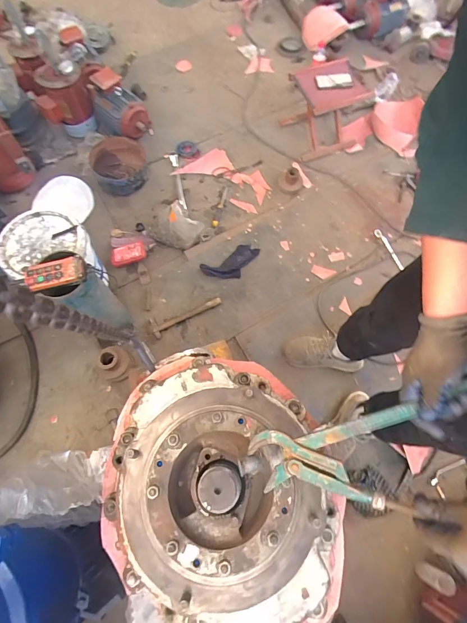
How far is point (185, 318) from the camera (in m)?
1.371
